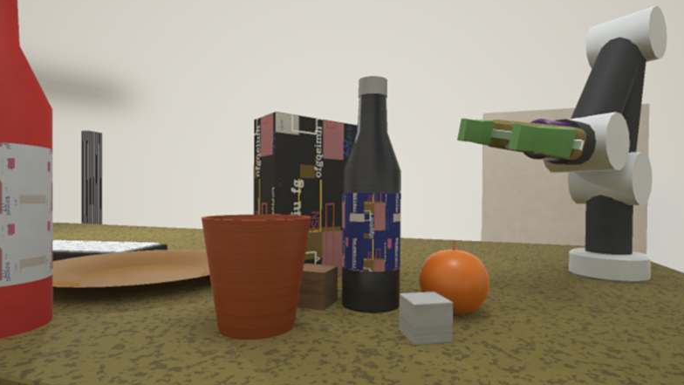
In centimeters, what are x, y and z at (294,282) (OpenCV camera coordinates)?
(-3.9, 7.3, 30.1)

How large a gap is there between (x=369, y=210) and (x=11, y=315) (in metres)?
0.301

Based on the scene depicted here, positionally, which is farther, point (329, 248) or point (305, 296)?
point (329, 248)

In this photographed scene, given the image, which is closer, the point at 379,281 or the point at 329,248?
the point at 379,281

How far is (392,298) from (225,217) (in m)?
0.176

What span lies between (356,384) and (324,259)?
11.30 inches

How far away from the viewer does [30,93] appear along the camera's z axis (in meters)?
0.308

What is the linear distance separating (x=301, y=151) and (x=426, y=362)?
307 millimetres

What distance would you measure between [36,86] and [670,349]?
0.543 m

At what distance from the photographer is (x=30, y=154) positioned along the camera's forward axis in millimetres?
303

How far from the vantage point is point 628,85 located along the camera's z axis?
1.667 ft

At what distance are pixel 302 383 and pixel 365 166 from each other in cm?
20.1

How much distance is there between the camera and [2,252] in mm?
287

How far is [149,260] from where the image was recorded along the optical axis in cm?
58.2

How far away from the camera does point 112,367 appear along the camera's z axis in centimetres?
23.9

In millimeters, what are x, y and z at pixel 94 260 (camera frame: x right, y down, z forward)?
(-362, 100, 547)

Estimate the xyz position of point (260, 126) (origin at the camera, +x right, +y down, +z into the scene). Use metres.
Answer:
(-0.107, -0.087, 0.492)

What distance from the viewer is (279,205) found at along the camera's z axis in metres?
0.461

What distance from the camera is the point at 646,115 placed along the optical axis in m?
1.824

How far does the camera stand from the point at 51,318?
1.081 feet
